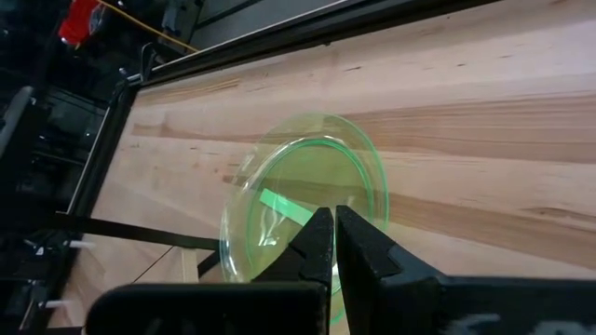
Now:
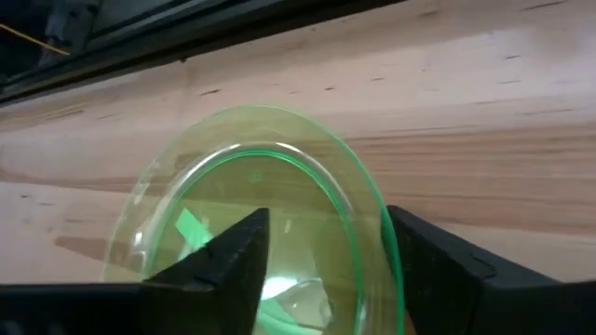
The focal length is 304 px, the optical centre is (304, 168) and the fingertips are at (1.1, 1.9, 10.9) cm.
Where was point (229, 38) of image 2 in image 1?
[369, 28]
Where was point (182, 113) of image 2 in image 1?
[328, 86]
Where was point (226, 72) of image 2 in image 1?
[367, 53]
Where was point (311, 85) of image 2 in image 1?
[444, 62]
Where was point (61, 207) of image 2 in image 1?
[226, 155]
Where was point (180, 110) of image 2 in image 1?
[325, 83]
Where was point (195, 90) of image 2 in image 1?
[339, 67]
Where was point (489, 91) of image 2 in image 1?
out of view
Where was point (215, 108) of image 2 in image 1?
[356, 82]
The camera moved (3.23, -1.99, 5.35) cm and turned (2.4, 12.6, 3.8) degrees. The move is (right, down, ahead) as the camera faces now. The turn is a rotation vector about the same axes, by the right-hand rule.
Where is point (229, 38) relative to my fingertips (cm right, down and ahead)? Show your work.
Match in image 1: (369, 28)
Lens distortion: small
With the camera's turn undone = (369, 28) rotated by (-2.4, -12.6, -3.8) degrees = (292, 44)
Disparity in x = 292 - 229 = 63 px
Pixels from centre = 292 - 304 = -12 px
Depth = (focal length * move right - pixels from centre * move ahead) / disparity = (304 * 3.23 - (-12) * 5.35) / 63 = (981.92 - (-64.2)) / 63 = 1046.12 / 63 = 16.6 cm
Right of the camera = (x - centre x) * depth / focal length = (229 - 304) * 16.6 / 304 = -4.1 cm
Down from the camera = (y - centre y) * depth / focal length = (38 - 168) * 16.6 / 304 = -7.1 cm
From the fingertips = (right, down, depth) - fingertips = (-4.1, -7.1, 16.6) - (1.1, 1.9, 10.9) = (-5.2, -9.0, 5.7) cm
Between the fingers? no
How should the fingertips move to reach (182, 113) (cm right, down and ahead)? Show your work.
Match in image 1: (328, 86)
Lens distortion: small
With the camera's turn undone = (328, 86) rotated by (-2.4, -12.6, -3.8) degrees = (256, 100)
Disparity in x = 256 - 182 = 74 px
Pixels from centre = 256 - 304 = -48 px
Depth = (focal length * move right - pixels from centre * move ahead) / disparity = (304 * 3.23 - (-48) * 5.35) / 74 = (981.92 - (-256.8)) / 74 = 1238.72 / 74 = 16.7 cm
Right of the camera = (x - centre x) * depth / focal length = (182 - 304) * 16.7 / 304 = -6.7 cm
Down from the camera = (y - centre y) * depth / focal length = (113 - 168) * 16.7 / 304 = -3.0 cm
From the fingertips = (right, down, depth) - fingertips = (-6.7, -3.0, 16.7) - (1.1, 1.9, 10.9) = (-7.8, -4.9, 5.8) cm
Between the fingers? no
